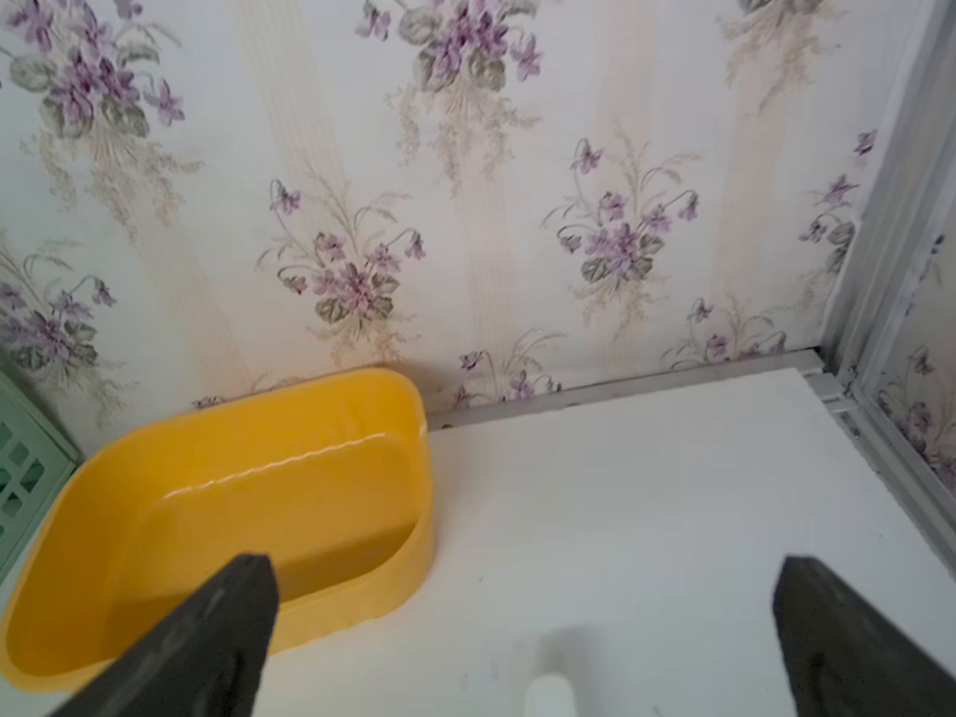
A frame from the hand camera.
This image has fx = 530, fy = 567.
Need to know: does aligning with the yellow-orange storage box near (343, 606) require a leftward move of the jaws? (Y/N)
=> Y.
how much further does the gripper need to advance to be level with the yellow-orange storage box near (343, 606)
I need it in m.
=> 0.141
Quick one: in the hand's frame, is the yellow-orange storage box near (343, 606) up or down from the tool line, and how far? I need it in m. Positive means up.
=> -0.216
